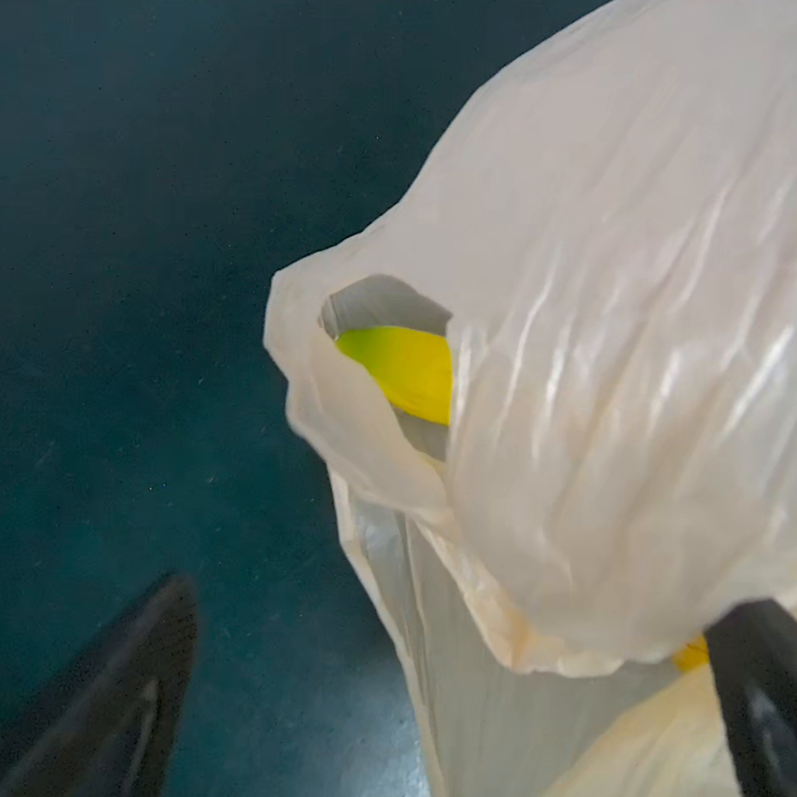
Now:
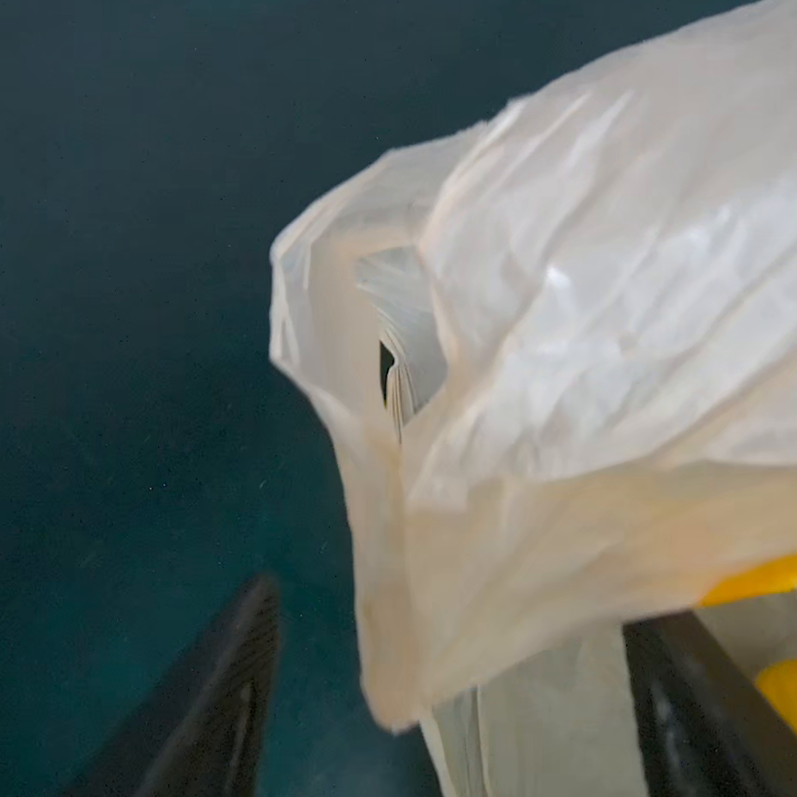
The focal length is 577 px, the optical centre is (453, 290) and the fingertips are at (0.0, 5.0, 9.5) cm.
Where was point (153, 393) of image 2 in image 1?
[88, 308]
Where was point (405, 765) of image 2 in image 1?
[350, 601]
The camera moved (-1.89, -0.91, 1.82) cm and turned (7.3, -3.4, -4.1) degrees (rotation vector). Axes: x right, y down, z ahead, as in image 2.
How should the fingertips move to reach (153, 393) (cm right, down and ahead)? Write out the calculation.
In image 1: (88, 308)
Lens distortion: small, but non-square pixels can throw off triangulation
Depth ≈ 19.4 cm
Right of the camera ≈ -10.1 cm
Down from the camera ≈ 3.3 cm
Offset = (right, down, depth) − fingertips = (-10.1, 3.3, 19.4) − (0.0, 5.0, 9.5) = (-10.1, -1.7, 9.9) cm
Between the fingers? no
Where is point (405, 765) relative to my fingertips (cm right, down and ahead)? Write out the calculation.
In image 1: (350, 601)
Lens distortion: small
With the camera's turn undone = (350, 601) rotated by (-7.3, 3.4, 4.1) degrees = (352, 692)
Shift in y = 692 − 765 = -73 px
Pixels from centre = 692 − 290 = 402 px
Depth = (focal length × move down − pixels from centre × move ahead) ÷ shift = (577 × (-0.91) − 402 × 1.82) ÷ (-73) = (-525.07 − 731.64) ÷ (-73) = -1256.71 ÷ (-73) = 17.2 cm
Right of the camera ≈ -1.4 cm
Down from the camera ≈ 13.3 cm
Offset = (right, down, depth) − fingertips = (-1.4, 13.3, 17.2) − (0.0, 5.0, 9.5) = (-1.4, 8.3, 7.7) cm
Between the fingers? no
